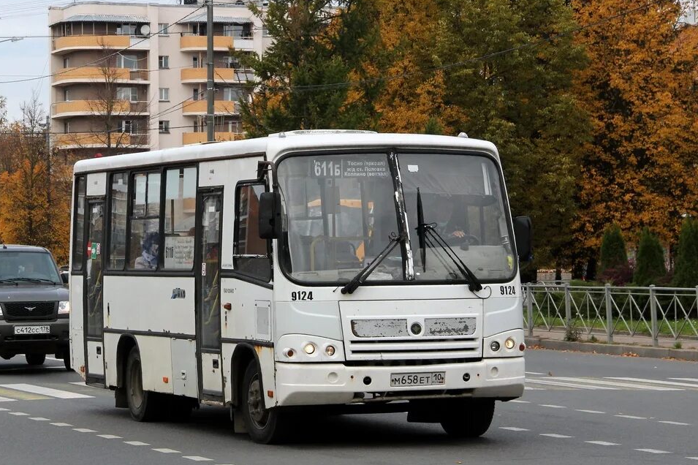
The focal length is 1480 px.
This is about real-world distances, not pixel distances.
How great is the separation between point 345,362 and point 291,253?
1.05m

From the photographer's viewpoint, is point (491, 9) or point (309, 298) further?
point (491, 9)

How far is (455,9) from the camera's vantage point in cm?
5385

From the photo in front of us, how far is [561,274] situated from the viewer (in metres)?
61.0

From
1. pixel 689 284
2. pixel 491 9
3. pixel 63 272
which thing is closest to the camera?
pixel 63 272

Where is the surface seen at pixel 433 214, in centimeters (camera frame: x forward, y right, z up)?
(1301, 74, 16)

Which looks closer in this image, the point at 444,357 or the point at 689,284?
the point at 444,357

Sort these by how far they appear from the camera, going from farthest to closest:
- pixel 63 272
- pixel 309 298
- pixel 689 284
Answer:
pixel 689 284 → pixel 63 272 → pixel 309 298

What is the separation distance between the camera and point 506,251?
13263 millimetres

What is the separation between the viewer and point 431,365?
41.4 ft

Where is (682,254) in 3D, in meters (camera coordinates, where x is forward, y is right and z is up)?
(34.43, 7.78, -0.52)

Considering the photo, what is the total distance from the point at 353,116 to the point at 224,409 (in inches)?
1149

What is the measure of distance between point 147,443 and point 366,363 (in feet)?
8.27

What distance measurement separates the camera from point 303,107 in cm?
4641

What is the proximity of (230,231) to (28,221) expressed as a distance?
2332 inches

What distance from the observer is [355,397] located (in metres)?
12.5

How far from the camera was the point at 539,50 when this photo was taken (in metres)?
52.6

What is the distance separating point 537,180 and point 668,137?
4.78m

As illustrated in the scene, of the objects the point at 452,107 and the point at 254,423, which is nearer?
the point at 254,423

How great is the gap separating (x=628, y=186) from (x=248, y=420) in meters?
39.2

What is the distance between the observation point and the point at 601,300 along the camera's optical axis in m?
29.9

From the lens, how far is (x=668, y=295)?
28.0 metres

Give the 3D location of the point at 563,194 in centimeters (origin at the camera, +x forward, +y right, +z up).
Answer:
(5082, 740, 130)
